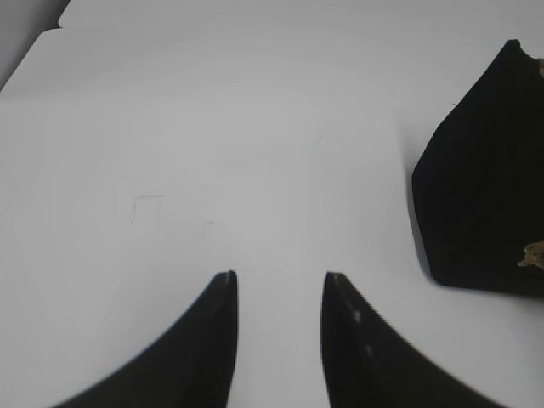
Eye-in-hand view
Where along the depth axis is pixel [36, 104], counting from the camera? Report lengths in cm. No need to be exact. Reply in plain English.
I'd say 41 cm.
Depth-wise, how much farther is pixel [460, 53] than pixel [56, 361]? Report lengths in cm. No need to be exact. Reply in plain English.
I'd say 26 cm.
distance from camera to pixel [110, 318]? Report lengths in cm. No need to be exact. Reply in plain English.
About 27 cm.
